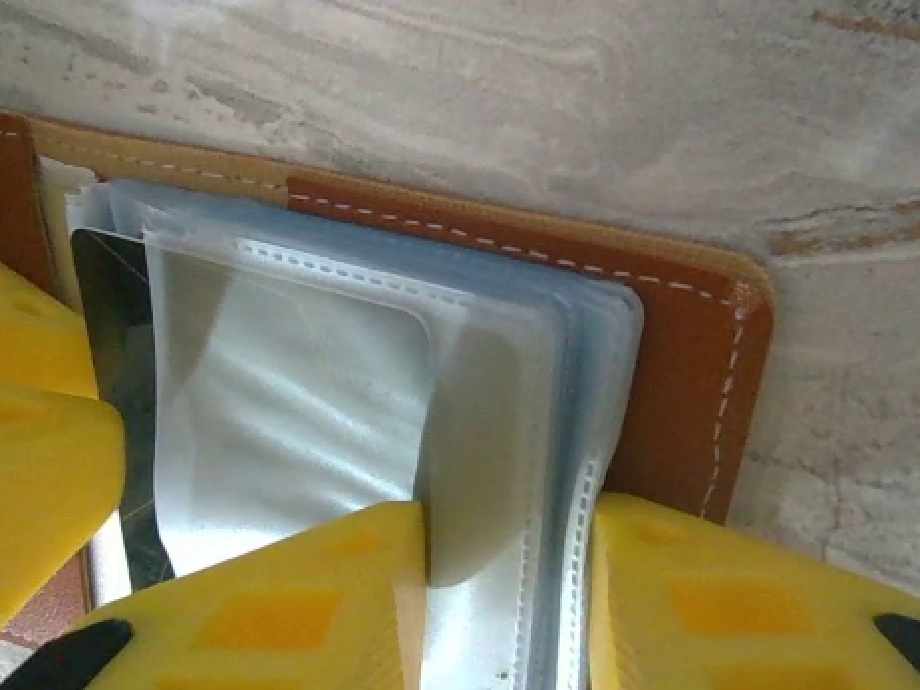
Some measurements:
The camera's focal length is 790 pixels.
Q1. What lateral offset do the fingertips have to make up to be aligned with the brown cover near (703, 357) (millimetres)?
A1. Right by 21 mm

